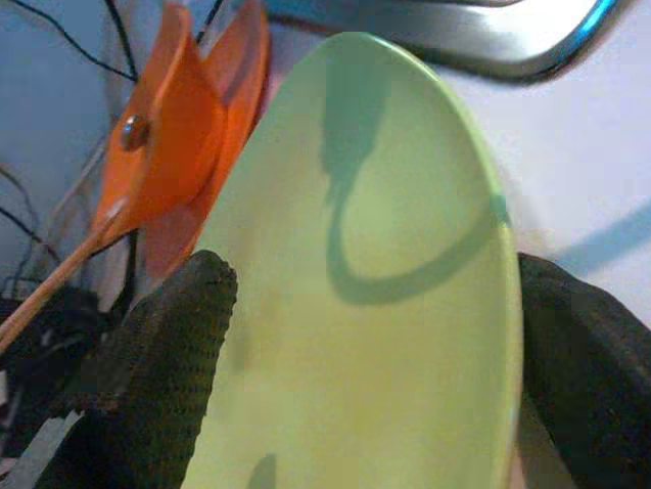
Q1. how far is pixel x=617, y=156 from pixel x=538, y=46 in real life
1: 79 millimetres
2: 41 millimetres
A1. 2

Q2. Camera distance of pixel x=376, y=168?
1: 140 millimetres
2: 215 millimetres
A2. 1

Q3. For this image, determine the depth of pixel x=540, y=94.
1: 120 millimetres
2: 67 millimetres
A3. 1

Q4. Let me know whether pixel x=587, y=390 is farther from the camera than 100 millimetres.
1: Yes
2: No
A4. 2

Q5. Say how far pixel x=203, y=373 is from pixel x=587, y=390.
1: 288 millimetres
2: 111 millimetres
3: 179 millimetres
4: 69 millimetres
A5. 4

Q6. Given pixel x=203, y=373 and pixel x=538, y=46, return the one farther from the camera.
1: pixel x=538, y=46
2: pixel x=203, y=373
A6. 1

